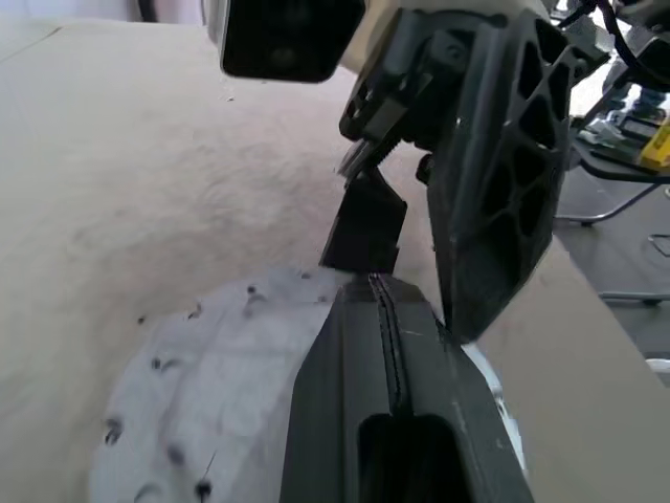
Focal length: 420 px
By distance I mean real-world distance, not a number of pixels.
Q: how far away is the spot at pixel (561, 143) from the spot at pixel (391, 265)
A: 0.077 meters
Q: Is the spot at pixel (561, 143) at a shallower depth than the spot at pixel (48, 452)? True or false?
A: true
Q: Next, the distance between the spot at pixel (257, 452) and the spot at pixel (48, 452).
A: 0.077 meters
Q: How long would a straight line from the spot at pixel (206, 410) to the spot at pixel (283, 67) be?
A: 0.101 meters
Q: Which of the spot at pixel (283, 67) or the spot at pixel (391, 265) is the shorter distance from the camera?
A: the spot at pixel (283, 67)
